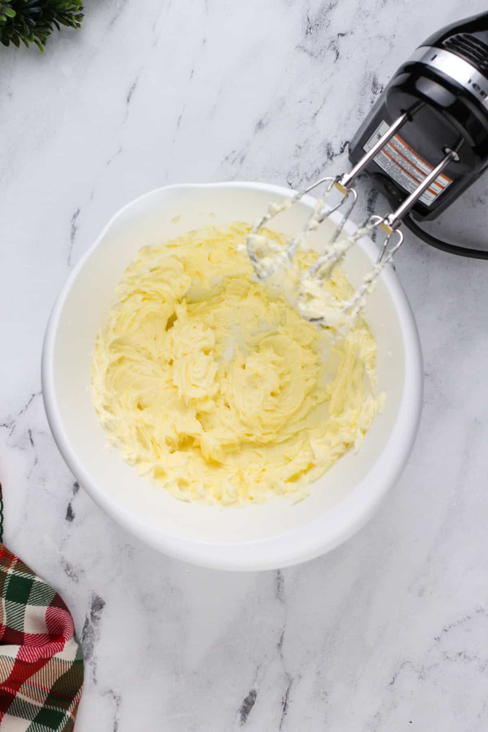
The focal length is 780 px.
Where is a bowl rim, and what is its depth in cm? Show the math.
Location: (304, 533)
Edges: (41, 377), (398, 474)
Apparent span = √((398 - 41)² + (474 - 377)²) = 370 px
Real span ≈ 24.6 cm
Depth = focal length × real span / apparent span = 780 × 24.6 / 370 = 51.9 cm
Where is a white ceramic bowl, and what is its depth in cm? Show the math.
Location: (197, 523)
Edges: (86, 253), (356, 528)
Apparent span = √((356 - 86)² + (528 - 253)²) = 385 px
Real span ≈ 26.4 cm
Depth = focal length × real span / apparent span = 780 × 26.4 / 385 = 53.5 cm
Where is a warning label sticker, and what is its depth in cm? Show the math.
Location: (406, 165)
Edges: (371, 135), (440, 194)
Apparent span = √((440 - 371)² + (194 - 135)²) = 91 px
Real span ≈ 6.2 cm
Depth = focal length × real span / apparent span = 780 × 6.2 / 91 = 53.1 cm
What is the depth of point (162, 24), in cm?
61.4
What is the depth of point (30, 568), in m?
0.640
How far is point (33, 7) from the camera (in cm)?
58.6
